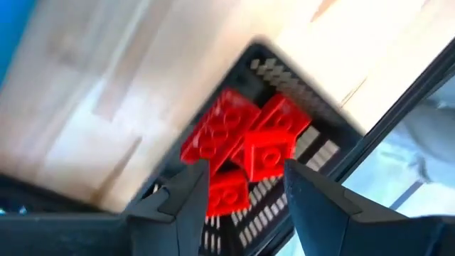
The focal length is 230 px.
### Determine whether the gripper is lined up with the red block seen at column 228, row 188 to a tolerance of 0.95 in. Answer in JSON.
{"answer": false}

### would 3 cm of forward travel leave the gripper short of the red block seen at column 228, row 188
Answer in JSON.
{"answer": true}

